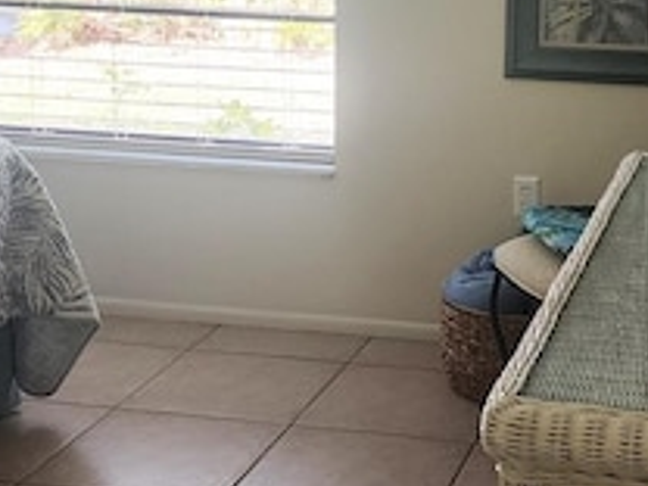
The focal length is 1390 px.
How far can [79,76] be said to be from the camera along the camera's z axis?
160 inches

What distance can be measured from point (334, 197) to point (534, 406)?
8.01 feet

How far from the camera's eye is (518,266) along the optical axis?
10.5ft

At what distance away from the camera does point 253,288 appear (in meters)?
4.01

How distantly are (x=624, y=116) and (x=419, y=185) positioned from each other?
1.95 ft

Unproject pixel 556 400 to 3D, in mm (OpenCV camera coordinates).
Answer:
(244, 165, 1459)

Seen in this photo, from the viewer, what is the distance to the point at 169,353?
3816 mm

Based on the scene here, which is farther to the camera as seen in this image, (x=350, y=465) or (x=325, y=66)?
(x=325, y=66)

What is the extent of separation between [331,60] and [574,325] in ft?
7.32

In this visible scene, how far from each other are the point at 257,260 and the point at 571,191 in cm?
93

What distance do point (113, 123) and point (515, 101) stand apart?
1.19m

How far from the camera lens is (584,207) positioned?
348cm

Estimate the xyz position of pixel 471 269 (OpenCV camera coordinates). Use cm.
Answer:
(37, 7, 350)

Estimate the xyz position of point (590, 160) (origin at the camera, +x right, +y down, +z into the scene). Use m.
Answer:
(0.70, -0.21, 3.59)

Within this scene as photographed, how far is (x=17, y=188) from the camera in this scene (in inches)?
126

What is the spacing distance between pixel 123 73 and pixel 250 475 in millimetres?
1426

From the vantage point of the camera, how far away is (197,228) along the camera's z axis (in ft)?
13.2

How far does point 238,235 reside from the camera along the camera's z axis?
3979mm

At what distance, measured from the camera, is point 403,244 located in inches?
151
